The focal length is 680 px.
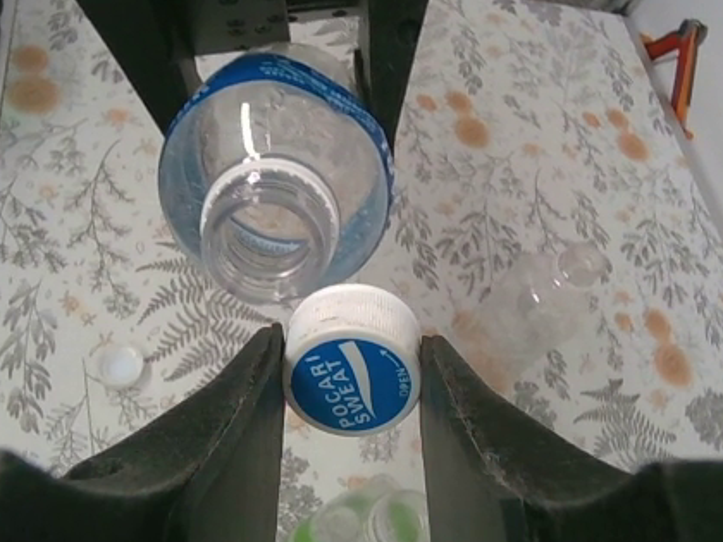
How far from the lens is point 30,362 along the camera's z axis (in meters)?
0.45

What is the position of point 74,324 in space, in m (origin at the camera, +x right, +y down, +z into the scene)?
(-0.201, 0.037, 0.474)

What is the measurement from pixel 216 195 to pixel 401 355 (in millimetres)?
60

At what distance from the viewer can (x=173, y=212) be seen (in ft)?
0.59

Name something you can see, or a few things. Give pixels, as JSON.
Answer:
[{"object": "clear bottle", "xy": [553, 286]}]

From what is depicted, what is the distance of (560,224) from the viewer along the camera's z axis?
66.2 centimetres

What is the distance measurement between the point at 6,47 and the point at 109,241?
0.21 meters

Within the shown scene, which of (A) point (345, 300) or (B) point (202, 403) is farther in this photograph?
(A) point (345, 300)

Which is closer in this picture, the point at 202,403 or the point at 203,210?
the point at 202,403

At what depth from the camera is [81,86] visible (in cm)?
57.3

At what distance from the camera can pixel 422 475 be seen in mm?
73

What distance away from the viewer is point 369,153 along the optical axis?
0.570ft

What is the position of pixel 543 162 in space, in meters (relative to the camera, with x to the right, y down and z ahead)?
(0.188, -0.112, 0.698)

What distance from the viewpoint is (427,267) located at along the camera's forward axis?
0.59 meters

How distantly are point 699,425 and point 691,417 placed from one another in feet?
0.03

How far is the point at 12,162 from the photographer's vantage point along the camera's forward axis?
52.0 centimetres

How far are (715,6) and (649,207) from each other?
0.29 metres

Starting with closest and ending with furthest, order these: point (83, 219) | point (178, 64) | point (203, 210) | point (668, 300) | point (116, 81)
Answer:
point (203, 210) < point (178, 64) < point (83, 219) < point (116, 81) < point (668, 300)
